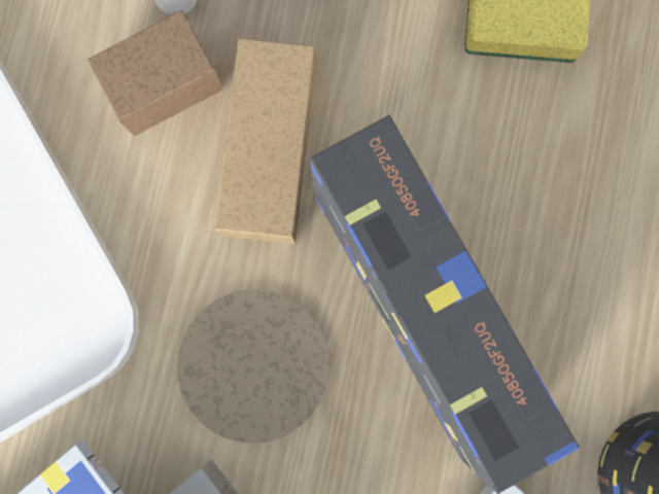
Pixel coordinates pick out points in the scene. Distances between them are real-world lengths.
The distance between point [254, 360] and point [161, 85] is 16.7 centimeters.
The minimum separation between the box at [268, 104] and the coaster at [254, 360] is 3.0 centimeters.
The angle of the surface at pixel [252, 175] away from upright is 90 deg.
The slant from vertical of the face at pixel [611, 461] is 0 deg.
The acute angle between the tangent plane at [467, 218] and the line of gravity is 90 deg.
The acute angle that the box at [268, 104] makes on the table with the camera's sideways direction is 84 deg.
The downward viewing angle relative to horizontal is 84 deg.
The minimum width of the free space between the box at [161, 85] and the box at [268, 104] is 1.0 centimeters.
